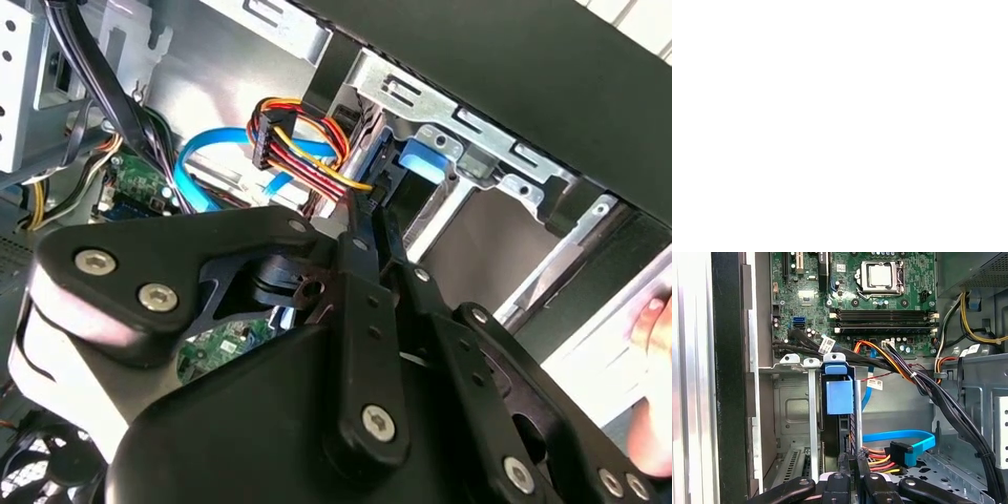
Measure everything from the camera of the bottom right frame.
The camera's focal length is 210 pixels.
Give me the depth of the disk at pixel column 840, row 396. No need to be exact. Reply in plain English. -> The disk at pixel column 840, row 396 has a depth from the camera of 6 inches.
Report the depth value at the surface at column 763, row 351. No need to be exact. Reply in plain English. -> The picture puts the surface at column 763, row 351 at a depth of 10 inches.
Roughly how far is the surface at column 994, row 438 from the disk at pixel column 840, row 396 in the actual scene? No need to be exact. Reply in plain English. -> The real-world distance between the surface at column 994, row 438 and the disk at pixel column 840, row 396 is approximately 5 inches.
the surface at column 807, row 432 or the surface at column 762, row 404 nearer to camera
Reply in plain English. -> The surface at column 807, row 432 and the surface at column 762, row 404 differ in depth, and the closer of them is the surface at column 762, row 404.
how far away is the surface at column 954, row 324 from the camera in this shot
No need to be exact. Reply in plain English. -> From the viewpoint of this photo, the surface at column 954, row 324 is 13 inches away.
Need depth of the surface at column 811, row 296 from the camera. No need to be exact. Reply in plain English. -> The range from the camera to the surface at column 811, row 296 is 12 inches.
